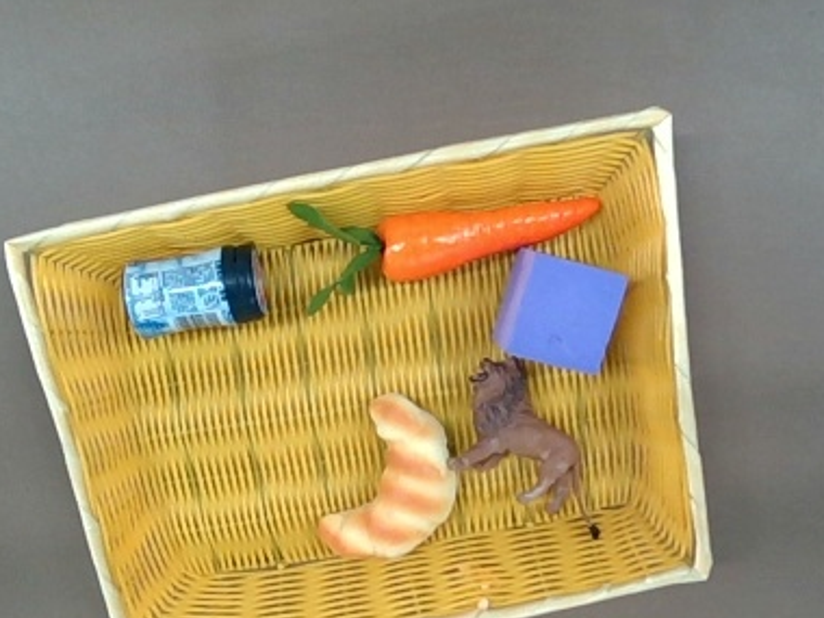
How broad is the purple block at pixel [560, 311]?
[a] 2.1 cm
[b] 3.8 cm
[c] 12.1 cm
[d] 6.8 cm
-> [d] 6.8 cm
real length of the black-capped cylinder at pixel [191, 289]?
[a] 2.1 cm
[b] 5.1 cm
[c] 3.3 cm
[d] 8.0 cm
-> [d] 8.0 cm
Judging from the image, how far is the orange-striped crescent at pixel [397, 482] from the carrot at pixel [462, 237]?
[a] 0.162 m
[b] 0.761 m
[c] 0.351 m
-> [a] 0.162 m
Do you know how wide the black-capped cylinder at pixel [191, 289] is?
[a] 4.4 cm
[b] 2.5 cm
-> [a] 4.4 cm
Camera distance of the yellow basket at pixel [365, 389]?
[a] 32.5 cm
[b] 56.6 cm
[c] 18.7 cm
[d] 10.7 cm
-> [b] 56.6 cm
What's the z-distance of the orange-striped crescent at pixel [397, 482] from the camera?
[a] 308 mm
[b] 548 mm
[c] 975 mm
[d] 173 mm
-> [b] 548 mm
